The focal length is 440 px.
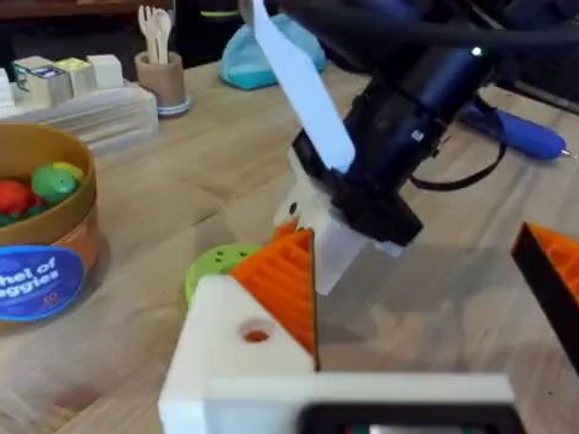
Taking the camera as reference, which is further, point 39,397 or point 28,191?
point 28,191

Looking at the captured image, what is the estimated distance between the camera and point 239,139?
0.582 meters

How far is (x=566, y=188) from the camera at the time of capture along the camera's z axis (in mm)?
588

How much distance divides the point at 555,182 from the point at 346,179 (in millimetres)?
473

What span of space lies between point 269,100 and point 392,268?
37.9cm

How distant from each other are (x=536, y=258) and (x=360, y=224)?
0.117 m

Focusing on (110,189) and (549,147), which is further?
(549,147)

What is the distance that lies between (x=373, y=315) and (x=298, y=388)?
0.288 meters

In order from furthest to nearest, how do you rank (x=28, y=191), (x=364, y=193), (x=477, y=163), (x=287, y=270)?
(x=477, y=163) → (x=28, y=191) → (x=364, y=193) → (x=287, y=270)

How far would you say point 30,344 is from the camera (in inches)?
12.26

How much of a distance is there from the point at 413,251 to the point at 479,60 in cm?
23.9

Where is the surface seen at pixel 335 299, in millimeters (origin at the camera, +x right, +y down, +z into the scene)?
(40, 71, 377)

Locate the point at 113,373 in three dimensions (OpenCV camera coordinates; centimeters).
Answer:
(-11.8, 10.5, 30.1)

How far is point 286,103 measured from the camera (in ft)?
2.276

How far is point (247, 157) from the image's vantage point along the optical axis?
548 mm

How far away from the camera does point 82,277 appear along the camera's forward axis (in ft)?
1.088

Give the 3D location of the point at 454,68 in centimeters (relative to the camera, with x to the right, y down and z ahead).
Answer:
(9.0, -8.2, 23.8)

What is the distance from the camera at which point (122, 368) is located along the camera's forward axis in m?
0.305

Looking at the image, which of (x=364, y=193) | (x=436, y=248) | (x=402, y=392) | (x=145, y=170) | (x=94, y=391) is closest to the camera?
(x=402, y=392)

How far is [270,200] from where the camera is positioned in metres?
0.479

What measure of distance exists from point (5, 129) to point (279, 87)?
0.464 meters

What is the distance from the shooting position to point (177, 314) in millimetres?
346

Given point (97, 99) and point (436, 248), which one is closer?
point (436, 248)
